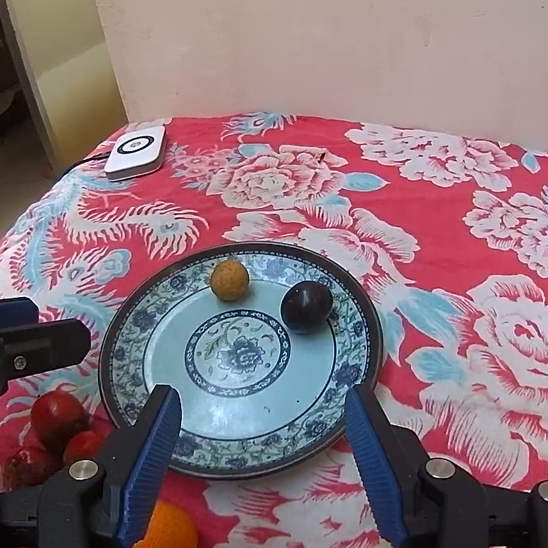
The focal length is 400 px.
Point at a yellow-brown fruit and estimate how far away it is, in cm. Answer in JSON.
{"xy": [229, 280], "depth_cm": 22.2}
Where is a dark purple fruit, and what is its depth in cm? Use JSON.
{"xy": [306, 308], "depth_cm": 19.7}
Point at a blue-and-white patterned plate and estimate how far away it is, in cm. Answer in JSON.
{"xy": [162, 304], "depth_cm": 23.4}
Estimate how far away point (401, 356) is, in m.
0.20
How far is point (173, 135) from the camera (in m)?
0.42
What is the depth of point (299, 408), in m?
0.18
